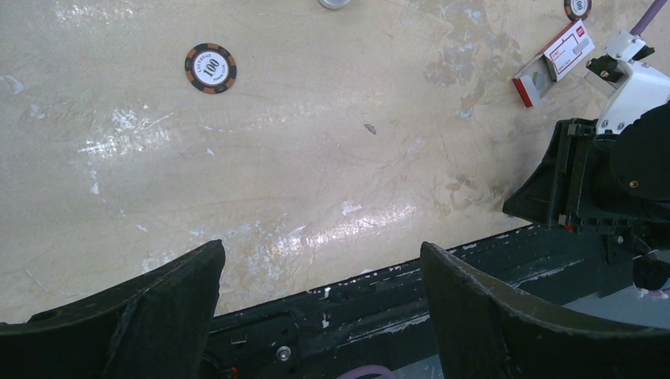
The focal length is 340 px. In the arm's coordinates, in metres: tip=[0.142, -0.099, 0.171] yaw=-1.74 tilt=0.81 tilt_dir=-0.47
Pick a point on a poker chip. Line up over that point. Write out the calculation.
Poker chip: pixel (210, 66)
Where the gripper would land: (273, 204)
Gap right in the picture ≈ -0.051 m
Gap up in the picture ≈ 0.115 m
Picture right, in the arm's axes = (cos(yaw), sin(yaw)) = (cos(-1.74), sin(-1.74)) = (-0.168, -0.986)
Picture up, in the arm's axes = (-sin(yaw), cos(yaw)) = (0.986, -0.168)
Move = gap right × picture right + gap up × picture up = -0.051 × (-0.168, -0.986) + 0.115 × (0.986, -0.168) = (0.122, 0.031) m
Goal = tip + move = (0.142, -0.099) + (0.122, 0.031) = (0.264, -0.068) m
Length of the move = √(0.122² + 0.031²) = 0.126 m
Already lined up (within 0.02 m)? 0.126 ≥ 0.02, so no
